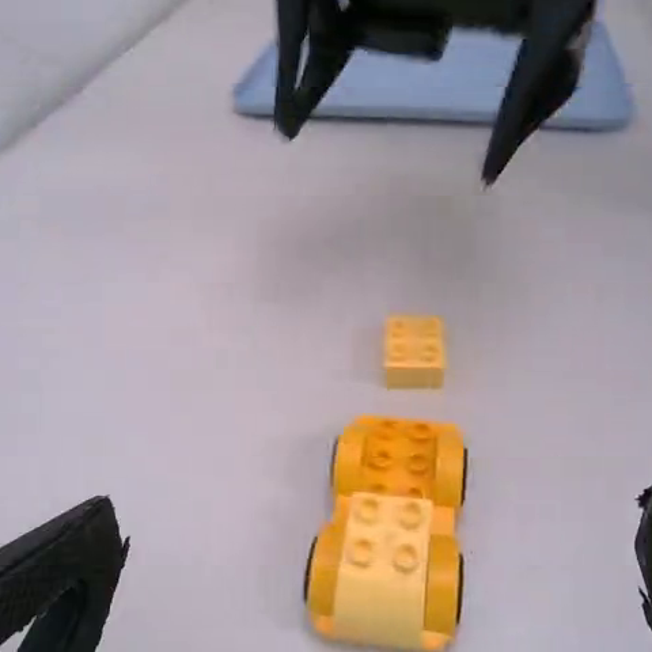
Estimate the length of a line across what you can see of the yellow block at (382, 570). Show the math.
Actual size ~ 3.2 cm
Edges: (339, 566), (426, 575)
Apparent size = sqrt((426 - 339)**2 + (575 - 566)**2) = 87 px
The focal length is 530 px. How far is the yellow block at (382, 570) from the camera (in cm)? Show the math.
Distance = focal length * actual size / apparent size = 530 * 3.2 / 87 = 19.5 cm
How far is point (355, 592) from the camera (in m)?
0.188
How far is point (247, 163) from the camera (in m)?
0.457
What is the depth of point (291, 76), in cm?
23.4
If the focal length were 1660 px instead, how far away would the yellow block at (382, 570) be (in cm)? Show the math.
Distance = focal length * actual size / apparent size = 1660 * 3.2 / 87 = 61.1 cm
